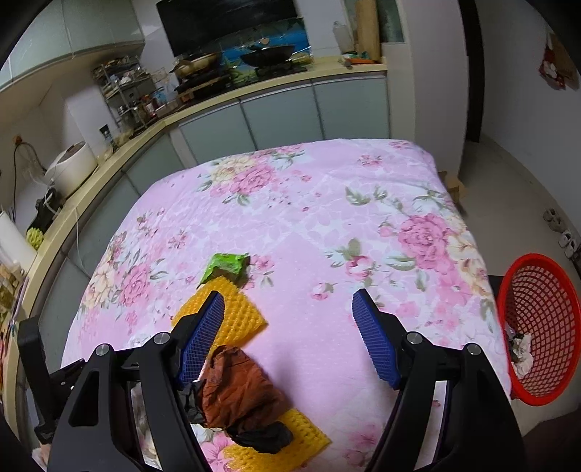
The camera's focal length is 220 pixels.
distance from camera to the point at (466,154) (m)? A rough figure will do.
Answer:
1.39 meters.
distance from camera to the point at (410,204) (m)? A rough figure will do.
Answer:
0.26 meters.
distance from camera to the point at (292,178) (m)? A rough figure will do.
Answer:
0.36 meters.
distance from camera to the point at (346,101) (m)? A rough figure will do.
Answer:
0.94 meters.
